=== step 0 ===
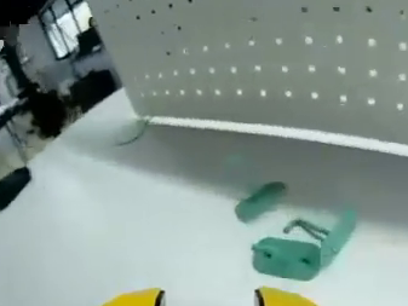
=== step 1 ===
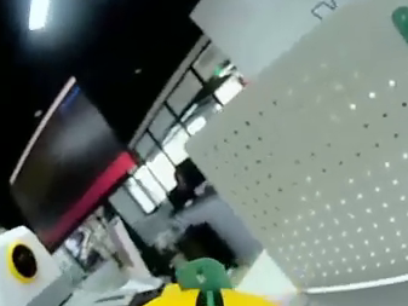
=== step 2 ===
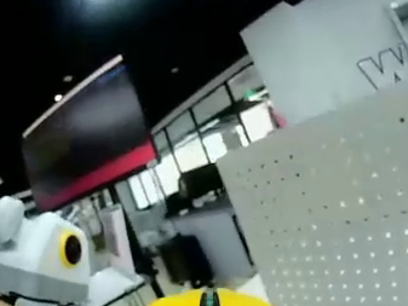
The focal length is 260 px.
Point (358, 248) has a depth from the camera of 27.3 centimeters.
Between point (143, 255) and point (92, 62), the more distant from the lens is point (92, 62).
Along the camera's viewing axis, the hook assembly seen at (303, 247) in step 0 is 14.7 centimeters out.
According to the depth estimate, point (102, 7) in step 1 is 213.8 centimeters from the camera.
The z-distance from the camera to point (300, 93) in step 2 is 267.9 centimeters.
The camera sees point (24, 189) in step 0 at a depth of 36.5 centimeters.
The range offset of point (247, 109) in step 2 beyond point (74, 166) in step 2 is 328.9 centimeters.
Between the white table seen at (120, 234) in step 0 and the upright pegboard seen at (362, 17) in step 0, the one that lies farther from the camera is the white table.
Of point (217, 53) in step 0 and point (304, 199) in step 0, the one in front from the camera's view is point (304, 199) in step 0.
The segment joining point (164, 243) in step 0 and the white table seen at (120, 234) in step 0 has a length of 5.1 centimeters.
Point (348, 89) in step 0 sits 18.6 centimeters from the camera.
